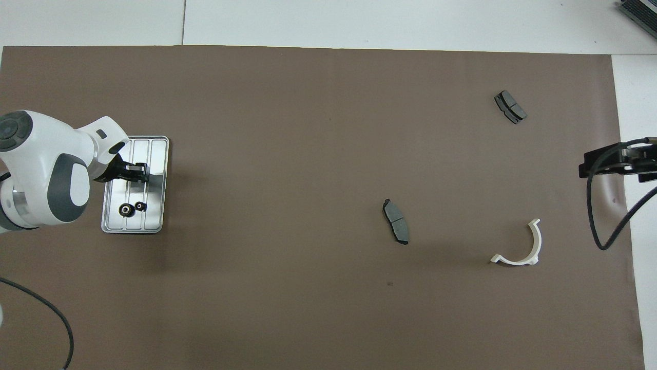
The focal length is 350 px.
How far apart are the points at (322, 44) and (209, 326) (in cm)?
76.1
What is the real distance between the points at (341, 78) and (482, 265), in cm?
58.9
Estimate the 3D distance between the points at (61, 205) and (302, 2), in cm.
75.3
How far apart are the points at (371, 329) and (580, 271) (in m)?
0.53
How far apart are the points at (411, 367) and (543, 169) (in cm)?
58.6
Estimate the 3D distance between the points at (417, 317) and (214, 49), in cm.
85.3
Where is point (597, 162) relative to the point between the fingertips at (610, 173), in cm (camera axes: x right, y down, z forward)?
-6.0, -1.3, -5.1
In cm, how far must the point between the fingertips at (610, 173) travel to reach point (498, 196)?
34.2
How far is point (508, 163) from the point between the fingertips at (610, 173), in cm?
34.9
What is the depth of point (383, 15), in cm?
95.1
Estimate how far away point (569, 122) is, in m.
0.90
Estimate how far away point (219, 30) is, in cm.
93.6
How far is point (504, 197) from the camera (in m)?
0.88
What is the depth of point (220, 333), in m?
0.83
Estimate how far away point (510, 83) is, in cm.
92.5
